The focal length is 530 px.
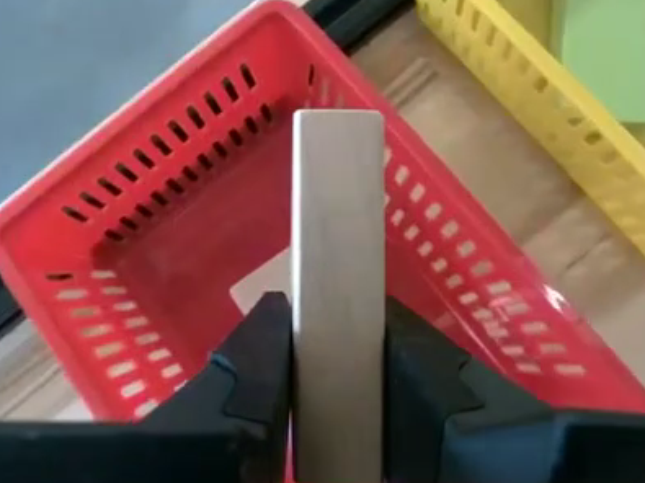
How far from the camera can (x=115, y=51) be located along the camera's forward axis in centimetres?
108.9

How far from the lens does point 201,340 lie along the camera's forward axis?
0.631 feet

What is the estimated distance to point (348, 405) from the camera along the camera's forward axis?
0.08 metres

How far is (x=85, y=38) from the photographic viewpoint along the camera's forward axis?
1.09 m

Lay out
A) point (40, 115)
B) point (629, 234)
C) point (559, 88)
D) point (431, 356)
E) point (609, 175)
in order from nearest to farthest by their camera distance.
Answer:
point (431, 356), point (559, 88), point (609, 175), point (629, 234), point (40, 115)

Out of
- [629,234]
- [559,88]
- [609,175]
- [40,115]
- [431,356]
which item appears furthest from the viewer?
[40,115]

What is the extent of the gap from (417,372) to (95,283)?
14.4 cm

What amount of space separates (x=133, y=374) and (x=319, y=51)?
0.366 feet

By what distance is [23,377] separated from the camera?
19.4 cm

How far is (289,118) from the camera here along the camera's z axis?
0.655 feet

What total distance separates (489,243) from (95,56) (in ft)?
3.81

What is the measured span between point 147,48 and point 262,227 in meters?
1.04

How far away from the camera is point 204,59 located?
0.495 feet

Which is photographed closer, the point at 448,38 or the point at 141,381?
the point at 141,381

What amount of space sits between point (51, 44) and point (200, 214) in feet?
3.72

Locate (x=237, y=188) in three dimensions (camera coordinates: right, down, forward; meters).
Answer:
(-0.032, -0.020, 0.198)

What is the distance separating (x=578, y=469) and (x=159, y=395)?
0.15 m

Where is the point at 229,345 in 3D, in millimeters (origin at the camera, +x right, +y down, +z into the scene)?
(-14, 16, 80)

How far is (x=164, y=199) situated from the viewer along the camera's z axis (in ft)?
0.63

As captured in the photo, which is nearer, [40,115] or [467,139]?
[467,139]

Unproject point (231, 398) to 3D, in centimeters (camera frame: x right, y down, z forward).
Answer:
(-1.1, 1.9, 6.4)

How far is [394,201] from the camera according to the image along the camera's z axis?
175mm

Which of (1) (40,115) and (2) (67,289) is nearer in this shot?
(2) (67,289)
